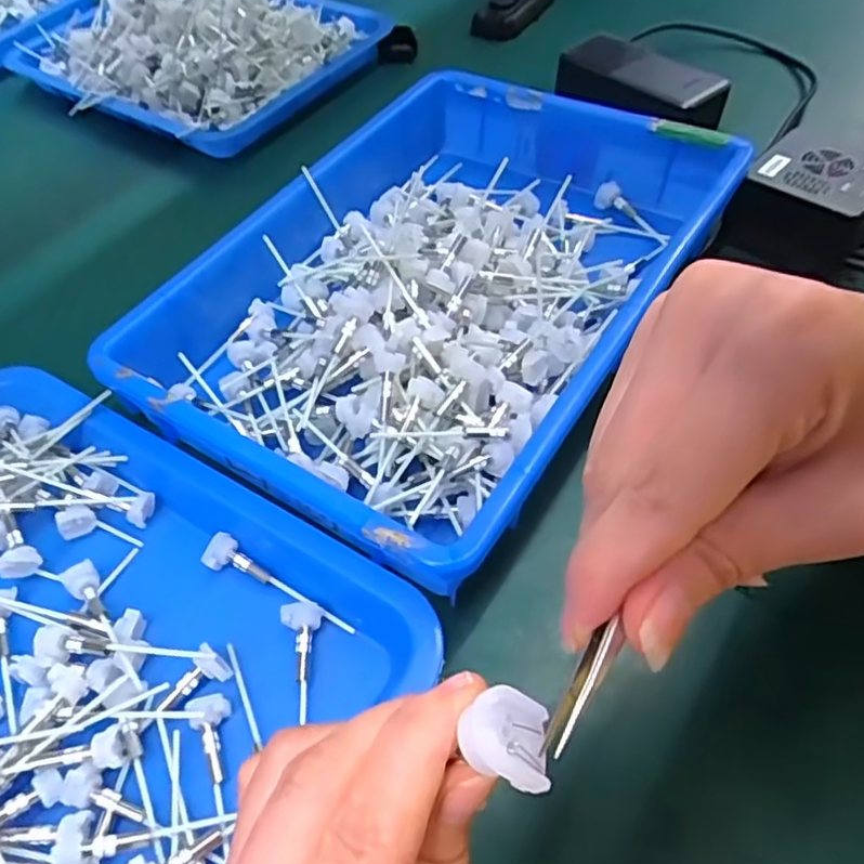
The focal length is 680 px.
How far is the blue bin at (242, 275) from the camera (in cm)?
42.1
